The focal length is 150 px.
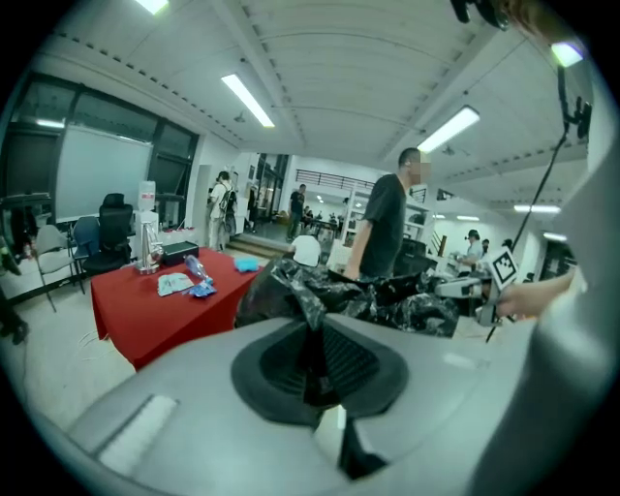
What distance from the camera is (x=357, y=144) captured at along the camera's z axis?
110.93 inches

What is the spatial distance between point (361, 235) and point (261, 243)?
3.227 m

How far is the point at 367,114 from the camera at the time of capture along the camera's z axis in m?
1.701

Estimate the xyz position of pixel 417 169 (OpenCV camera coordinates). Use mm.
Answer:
(706, -490, 783)

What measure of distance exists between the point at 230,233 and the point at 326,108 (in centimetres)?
277.0

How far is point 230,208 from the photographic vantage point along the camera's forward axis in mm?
2573

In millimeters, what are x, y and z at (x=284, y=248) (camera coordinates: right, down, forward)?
(-641, 140, 3531)

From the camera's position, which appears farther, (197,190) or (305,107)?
(197,190)

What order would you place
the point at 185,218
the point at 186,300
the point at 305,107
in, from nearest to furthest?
the point at 186,300
the point at 305,107
the point at 185,218

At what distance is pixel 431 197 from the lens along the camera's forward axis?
309.7 centimetres

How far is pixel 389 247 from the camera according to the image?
33.96 inches

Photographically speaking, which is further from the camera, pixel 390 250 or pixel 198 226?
pixel 198 226

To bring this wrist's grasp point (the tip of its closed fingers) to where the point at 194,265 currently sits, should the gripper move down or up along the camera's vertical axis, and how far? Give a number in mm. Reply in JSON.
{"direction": "down", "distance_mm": 65}

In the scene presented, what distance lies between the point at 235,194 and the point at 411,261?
305.9cm

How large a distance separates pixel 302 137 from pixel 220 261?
322.0 centimetres

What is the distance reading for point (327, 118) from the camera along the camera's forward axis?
2108 millimetres

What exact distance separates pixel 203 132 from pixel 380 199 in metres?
3.761

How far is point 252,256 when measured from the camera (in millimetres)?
3266

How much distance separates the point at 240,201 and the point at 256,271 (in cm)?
330.0

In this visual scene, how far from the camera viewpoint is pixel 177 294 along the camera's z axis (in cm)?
45.8

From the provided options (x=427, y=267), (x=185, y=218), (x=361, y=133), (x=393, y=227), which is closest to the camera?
(x=393, y=227)

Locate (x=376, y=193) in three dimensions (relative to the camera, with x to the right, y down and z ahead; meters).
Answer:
(0.391, -0.295, 0.802)

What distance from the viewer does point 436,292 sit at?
0.253 metres

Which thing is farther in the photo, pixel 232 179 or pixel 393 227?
pixel 232 179

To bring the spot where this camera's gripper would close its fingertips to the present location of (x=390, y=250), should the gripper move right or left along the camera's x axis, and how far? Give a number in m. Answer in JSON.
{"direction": "right", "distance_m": 0.510}

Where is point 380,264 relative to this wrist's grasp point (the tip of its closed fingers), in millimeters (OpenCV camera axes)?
(443, 91, 778)

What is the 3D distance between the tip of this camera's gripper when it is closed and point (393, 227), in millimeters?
884
